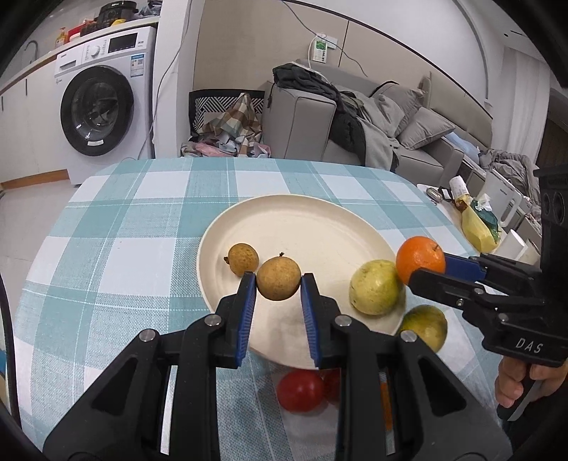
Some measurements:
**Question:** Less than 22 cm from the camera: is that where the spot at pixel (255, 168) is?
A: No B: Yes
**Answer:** A

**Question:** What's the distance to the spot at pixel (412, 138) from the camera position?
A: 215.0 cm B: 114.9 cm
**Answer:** B

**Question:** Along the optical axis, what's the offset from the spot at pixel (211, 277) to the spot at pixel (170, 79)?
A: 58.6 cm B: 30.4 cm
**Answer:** A

